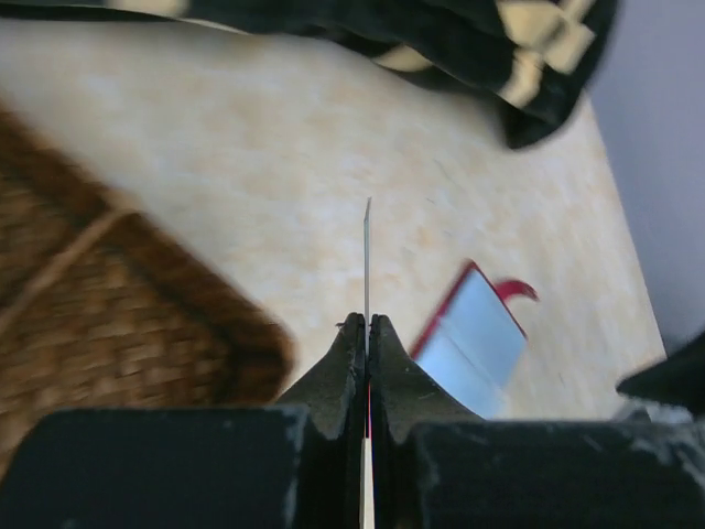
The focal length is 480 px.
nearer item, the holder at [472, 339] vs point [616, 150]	The holder at [472, 339].
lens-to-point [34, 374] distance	23.6 cm.
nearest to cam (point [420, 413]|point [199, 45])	Point [420, 413].
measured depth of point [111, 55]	28.5 cm.
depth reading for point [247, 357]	29.2 cm.
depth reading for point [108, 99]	28.0 cm.
